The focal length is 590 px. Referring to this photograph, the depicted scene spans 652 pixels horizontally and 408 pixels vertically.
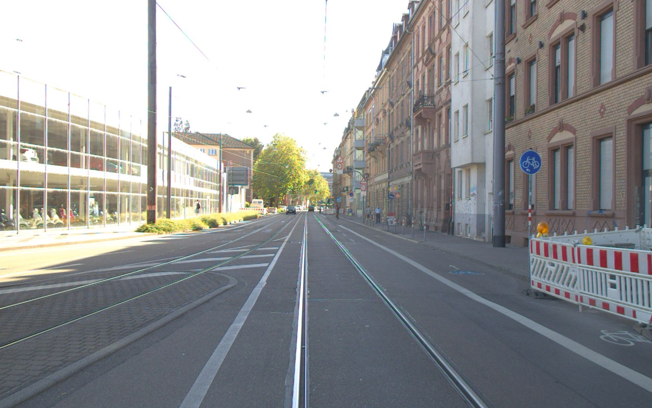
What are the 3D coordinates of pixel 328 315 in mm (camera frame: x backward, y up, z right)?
(-8178, -1473, 37)

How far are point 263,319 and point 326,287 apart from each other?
318 cm

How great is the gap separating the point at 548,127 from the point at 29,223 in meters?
24.9

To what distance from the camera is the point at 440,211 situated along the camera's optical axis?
1425 inches

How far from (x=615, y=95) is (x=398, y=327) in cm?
1128

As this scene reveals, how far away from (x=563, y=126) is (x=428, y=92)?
21923 millimetres

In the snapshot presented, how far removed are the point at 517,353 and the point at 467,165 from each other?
24.2 meters

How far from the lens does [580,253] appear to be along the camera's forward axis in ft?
31.1

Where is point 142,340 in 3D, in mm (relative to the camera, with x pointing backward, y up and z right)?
(-6540, -1439, -2029)

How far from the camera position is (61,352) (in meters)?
5.98

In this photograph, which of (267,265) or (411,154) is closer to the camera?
(267,265)

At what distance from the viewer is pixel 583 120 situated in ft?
56.8

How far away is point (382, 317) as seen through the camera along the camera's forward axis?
8030mm

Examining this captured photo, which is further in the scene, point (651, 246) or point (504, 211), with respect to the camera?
point (504, 211)

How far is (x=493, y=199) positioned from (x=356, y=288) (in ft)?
54.7

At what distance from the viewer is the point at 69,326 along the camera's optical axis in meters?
7.23

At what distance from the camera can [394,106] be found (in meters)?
55.0

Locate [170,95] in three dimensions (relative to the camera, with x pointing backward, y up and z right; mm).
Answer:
(-48887, 8543, -12850)

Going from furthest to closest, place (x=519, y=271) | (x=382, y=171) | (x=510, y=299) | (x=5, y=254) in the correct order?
1. (x=382, y=171)
2. (x=5, y=254)
3. (x=519, y=271)
4. (x=510, y=299)

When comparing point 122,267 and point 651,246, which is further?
point 122,267

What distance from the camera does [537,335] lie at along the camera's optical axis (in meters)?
7.11

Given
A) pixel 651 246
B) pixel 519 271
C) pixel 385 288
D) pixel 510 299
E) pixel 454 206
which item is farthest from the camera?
pixel 454 206

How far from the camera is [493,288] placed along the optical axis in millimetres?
11550
